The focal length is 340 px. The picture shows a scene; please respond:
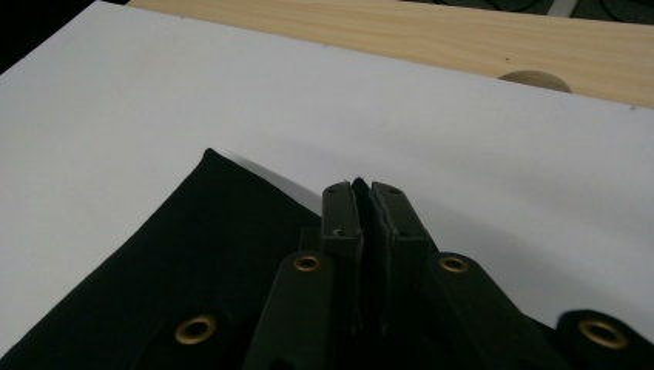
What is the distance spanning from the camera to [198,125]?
0.26 m

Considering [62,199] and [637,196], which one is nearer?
[637,196]

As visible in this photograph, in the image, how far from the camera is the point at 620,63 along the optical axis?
210 millimetres

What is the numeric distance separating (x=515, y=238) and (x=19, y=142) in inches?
16.51

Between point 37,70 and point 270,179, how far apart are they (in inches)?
15.43

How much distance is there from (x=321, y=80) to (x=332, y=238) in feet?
0.62

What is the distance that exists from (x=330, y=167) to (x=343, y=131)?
2.7 centimetres

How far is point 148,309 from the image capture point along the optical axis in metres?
0.17

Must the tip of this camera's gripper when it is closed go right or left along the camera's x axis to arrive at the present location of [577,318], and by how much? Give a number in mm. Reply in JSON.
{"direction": "right", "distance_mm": 35}

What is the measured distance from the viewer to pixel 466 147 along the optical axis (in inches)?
7.20

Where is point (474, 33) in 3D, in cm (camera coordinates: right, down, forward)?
(11.7, -12.0, 26.3)

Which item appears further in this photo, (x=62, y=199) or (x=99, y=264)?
(x=62, y=199)

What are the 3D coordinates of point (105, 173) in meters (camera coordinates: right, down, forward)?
(-0.169, -0.009, 0.255)

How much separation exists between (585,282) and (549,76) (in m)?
0.15

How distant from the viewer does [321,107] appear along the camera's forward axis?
0.757 ft

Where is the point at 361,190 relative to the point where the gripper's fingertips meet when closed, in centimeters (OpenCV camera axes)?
(0.3, -0.5, 0.4)

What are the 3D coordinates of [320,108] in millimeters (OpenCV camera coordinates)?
(-4, -52, 230)

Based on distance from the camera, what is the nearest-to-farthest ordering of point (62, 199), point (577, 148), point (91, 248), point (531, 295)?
1. point (531, 295)
2. point (577, 148)
3. point (91, 248)
4. point (62, 199)

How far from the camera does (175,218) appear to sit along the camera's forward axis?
7.40 inches

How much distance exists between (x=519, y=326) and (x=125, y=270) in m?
0.19

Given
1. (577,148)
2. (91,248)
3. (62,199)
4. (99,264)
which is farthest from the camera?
(62,199)

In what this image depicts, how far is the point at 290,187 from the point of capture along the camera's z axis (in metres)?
0.20

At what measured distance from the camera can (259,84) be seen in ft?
0.86

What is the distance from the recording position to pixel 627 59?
0.21m

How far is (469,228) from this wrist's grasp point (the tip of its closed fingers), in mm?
76

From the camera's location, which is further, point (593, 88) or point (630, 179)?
point (593, 88)

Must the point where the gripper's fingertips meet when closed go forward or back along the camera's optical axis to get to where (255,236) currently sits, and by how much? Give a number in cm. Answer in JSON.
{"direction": "forward", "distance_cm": 6.1}
